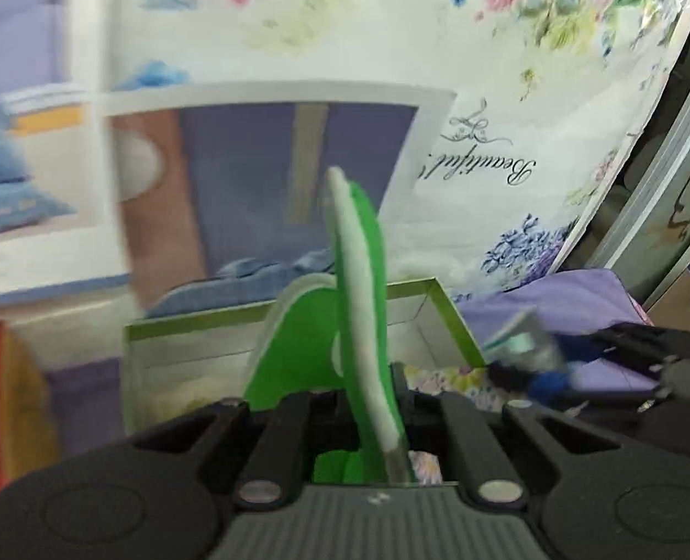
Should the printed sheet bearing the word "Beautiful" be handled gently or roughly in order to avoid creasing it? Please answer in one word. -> Gently
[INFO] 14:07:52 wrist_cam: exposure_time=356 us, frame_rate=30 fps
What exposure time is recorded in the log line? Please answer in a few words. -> 356 us.
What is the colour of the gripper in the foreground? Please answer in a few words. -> Black and dark grey.
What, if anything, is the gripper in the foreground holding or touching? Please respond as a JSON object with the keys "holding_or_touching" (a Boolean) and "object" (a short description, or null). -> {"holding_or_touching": true, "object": "green item with a white edge"}
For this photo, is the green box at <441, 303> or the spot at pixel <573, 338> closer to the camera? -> the spot at pixel <573, 338>
